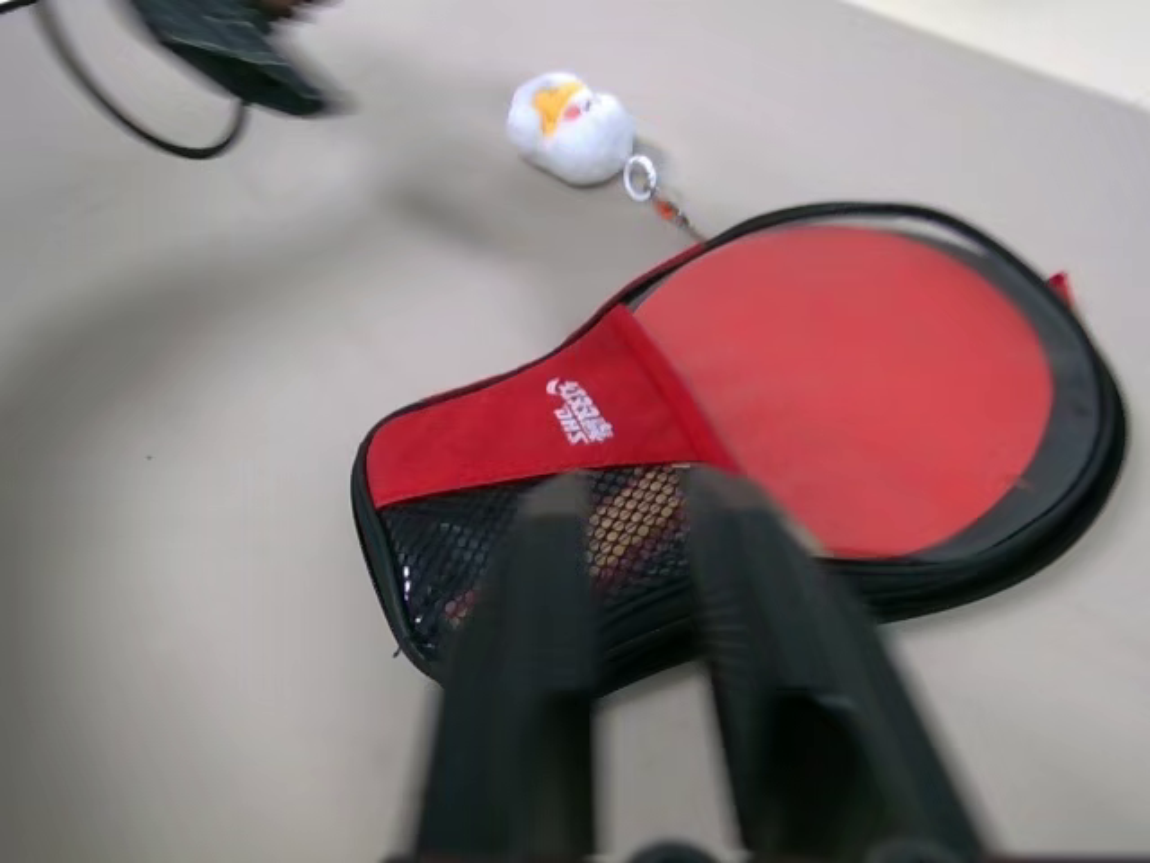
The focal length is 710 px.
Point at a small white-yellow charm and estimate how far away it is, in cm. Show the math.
Pixel: (572, 126)
Endpoints: (513, 99), (627, 159)
Size in pixels = √((627 − 513)² + (159 − 99)²) = 129 px
Real size ≈ 6.5 cm
Depth = focal length × real size ÷ size in pixels = 710 × 6.5 ÷ 129 = 35.8 cm
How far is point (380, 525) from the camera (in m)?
0.236
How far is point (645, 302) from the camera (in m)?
0.294
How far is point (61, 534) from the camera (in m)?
0.268
